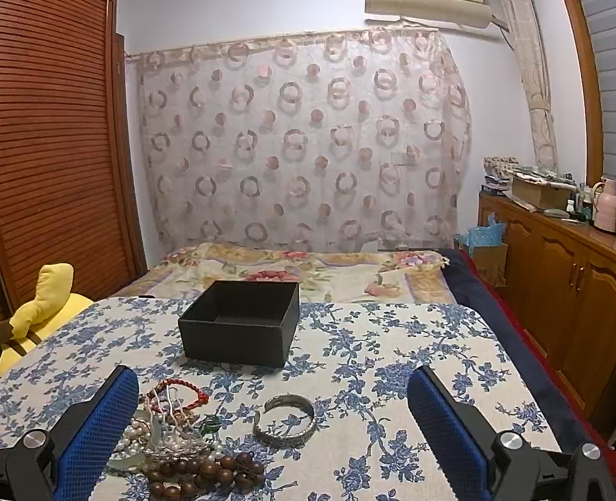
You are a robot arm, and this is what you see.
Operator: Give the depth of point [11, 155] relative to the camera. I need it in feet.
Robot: 2.2 ft
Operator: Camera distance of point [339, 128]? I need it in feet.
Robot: 6.8 ft
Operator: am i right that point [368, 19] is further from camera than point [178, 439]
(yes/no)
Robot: Yes
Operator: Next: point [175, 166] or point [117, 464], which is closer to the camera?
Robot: Point [117, 464]
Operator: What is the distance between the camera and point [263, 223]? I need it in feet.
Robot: 7.5 ft
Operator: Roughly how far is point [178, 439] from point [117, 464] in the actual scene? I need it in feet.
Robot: 0.2 ft
